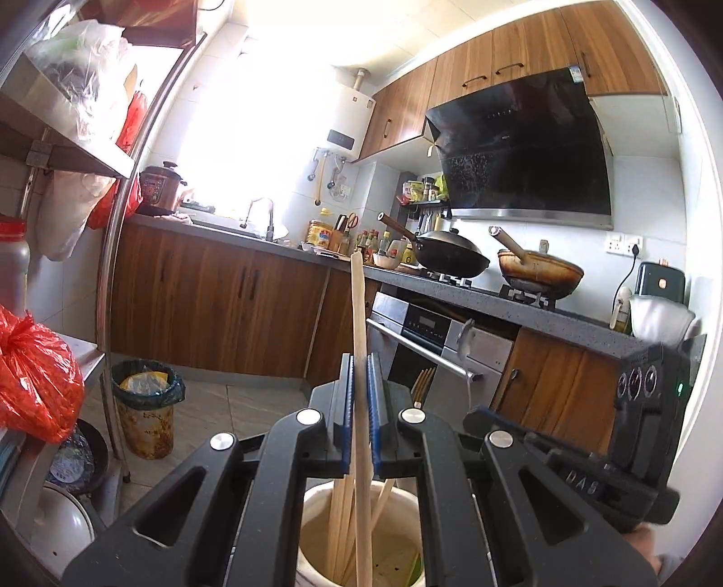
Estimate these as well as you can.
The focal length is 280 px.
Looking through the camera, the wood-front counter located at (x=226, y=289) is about 125.0 centimeters away.
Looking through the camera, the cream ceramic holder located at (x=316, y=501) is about 11.7 centimeters away.
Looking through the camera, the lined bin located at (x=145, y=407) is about 60.3 centimeters away.
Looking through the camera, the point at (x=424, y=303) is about 84.5 centimeters away.
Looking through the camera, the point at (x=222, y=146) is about 153.1 centimeters away.
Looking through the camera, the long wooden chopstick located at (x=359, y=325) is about 13.1 centimeters away.
